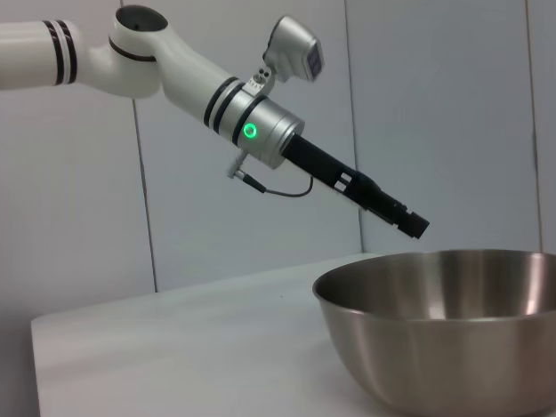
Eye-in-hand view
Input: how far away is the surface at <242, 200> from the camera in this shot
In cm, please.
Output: 92.0
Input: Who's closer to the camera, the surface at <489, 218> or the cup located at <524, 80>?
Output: Cup not found.
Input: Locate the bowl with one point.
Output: <456, 341>
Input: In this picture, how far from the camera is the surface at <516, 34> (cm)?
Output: 68.0
